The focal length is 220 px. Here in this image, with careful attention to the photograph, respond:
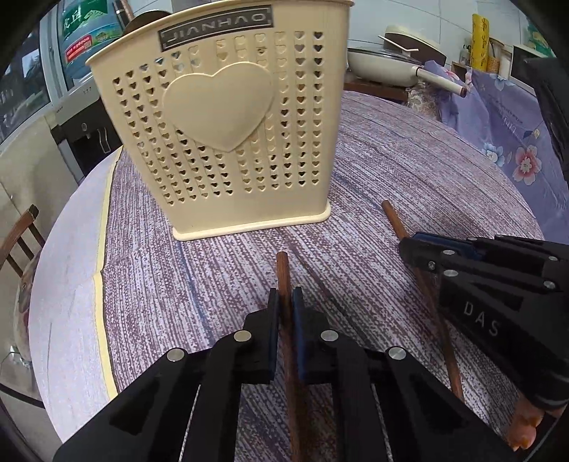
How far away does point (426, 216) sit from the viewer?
0.543 ft

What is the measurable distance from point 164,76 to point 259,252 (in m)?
0.127

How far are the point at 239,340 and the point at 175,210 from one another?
0.356ft

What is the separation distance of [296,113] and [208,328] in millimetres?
132

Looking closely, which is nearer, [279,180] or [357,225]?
[279,180]

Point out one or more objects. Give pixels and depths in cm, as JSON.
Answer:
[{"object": "brown wooden chopstick", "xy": [283, 274], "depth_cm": 13.5}, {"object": "cream plastic utensil holder", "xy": [228, 135], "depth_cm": 10.4}]

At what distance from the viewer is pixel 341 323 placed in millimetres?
116

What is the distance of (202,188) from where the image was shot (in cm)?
13.4

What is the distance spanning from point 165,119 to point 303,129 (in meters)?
0.075

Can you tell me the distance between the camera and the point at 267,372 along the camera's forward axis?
0.067 meters

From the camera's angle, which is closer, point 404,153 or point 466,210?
point 466,210

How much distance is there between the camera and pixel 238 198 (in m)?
0.143

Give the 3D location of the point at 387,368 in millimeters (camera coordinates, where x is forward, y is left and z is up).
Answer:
(61, -36, -46)

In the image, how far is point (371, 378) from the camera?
0.064 m

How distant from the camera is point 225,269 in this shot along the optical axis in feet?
0.476

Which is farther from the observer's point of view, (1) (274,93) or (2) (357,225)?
(2) (357,225)

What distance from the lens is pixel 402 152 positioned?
0.238 m

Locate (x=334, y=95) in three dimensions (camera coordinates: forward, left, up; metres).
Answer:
(0.094, -0.025, 0.074)
